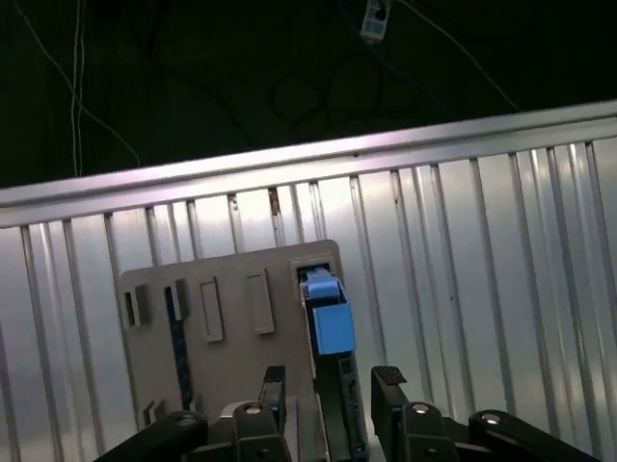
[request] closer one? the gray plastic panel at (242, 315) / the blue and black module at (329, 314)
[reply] The blue and black module.
